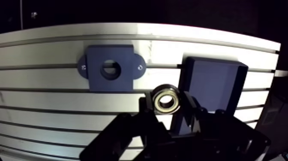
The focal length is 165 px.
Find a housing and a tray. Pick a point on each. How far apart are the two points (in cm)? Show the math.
Housing: pixel (111, 83), depth ≈ 27.0 cm
Tray: pixel (214, 81), depth ≈ 30.3 cm
Offset across the image ≈ 19.4 cm
Depth offset = 30.3 − 27.0 = 3.3 cm
Distance = √(offset across the image² + depth offset²) = √(19.4² + 3.3²) = 19.7 cm
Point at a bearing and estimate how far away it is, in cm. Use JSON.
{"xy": [166, 102], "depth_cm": 18.7}
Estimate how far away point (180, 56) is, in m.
0.284
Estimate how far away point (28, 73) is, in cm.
27.6
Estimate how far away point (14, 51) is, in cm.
25.5
